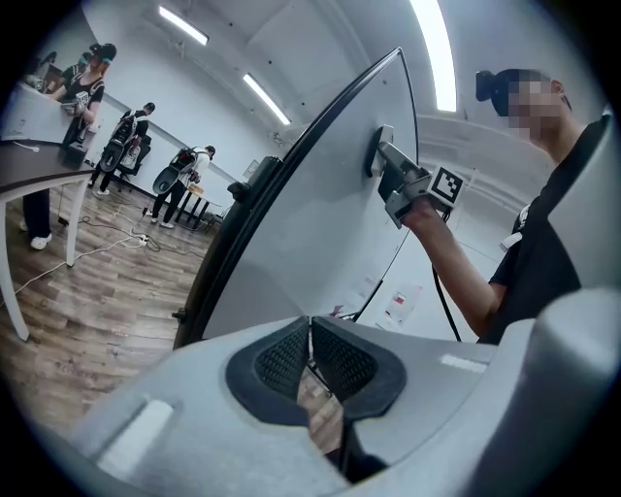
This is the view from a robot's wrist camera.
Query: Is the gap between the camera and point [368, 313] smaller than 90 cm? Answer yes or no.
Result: No
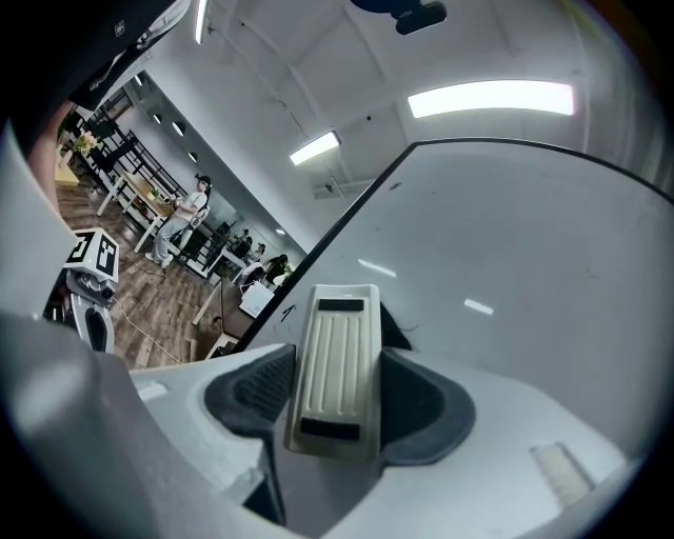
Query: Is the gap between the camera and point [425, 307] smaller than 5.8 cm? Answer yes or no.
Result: No
